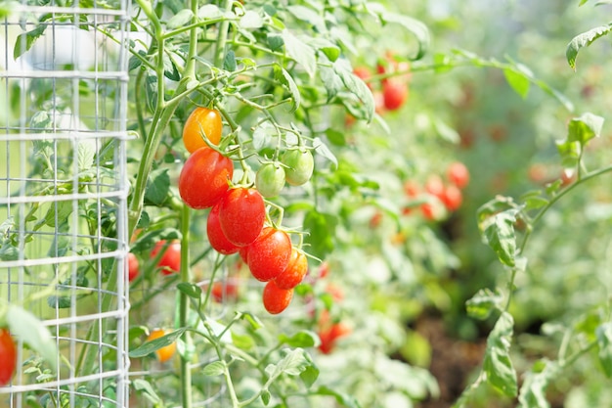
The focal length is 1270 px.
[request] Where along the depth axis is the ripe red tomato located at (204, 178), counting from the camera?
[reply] 72.3 cm.
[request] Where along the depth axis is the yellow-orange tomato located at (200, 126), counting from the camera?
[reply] 72.8 cm.
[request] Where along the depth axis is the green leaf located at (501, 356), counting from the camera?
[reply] 90.6 cm.
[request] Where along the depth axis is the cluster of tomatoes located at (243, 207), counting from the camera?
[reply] 71.7 cm.
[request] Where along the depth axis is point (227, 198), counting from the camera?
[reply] 73.1 cm.
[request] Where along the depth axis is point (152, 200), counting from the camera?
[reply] 81.5 cm.
